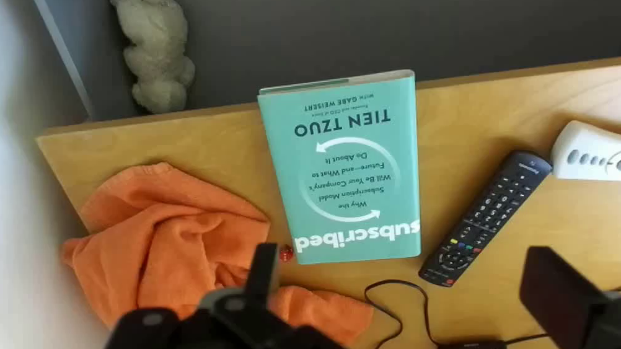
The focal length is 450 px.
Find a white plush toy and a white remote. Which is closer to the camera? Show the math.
White plush toy: pixel (155, 48), depth ≈ 63.0 cm
White remote: pixel (614, 154), depth ≈ 45.8 cm
Depths: 45.8 < 63.0
Closer to the camera: white remote
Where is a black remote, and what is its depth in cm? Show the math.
Pixel: (484, 218)
Edge pixels: (470, 207), (498, 232)
Apparent size = √((498 − 470)² + (232 − 207)²) = 38 px
Physical size ≈ 4.6 cm
Distance from the camera = focal length × physical size / apparent size = 450 × 4.6 / 38 = 54.5 cm
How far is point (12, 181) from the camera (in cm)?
58.8
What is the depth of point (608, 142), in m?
0.45
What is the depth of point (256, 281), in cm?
12.9
